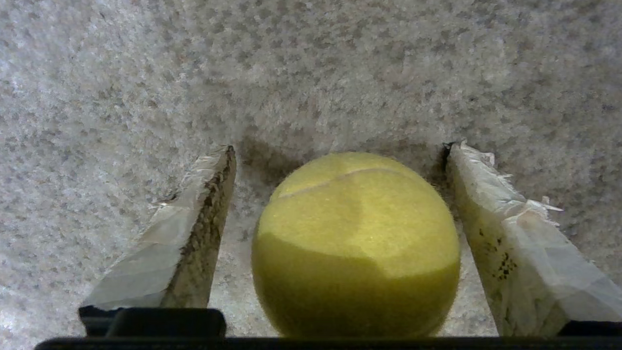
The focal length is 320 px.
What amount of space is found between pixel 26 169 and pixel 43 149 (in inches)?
0.56

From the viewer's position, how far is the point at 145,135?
0.431ft

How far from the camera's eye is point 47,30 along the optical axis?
116 mm

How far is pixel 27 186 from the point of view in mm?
145

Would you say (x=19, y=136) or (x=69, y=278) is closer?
(x=19, y=136)

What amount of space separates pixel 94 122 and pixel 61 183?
0.123 ft

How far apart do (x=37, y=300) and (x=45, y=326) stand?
0.80 inches

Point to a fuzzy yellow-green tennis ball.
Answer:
(356, 244)

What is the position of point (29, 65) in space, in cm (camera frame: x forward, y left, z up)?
(12.2, 10.8, 4.2)

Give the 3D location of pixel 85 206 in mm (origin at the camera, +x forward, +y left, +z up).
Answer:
(147, 105, -15)

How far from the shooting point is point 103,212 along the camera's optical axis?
0.482ft

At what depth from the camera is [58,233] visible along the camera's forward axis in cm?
15.4

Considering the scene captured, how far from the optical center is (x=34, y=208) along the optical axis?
5.87 inches

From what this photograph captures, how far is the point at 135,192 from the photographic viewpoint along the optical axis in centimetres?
14.1

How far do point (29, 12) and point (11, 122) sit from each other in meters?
0.048

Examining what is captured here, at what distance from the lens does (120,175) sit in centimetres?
14.0
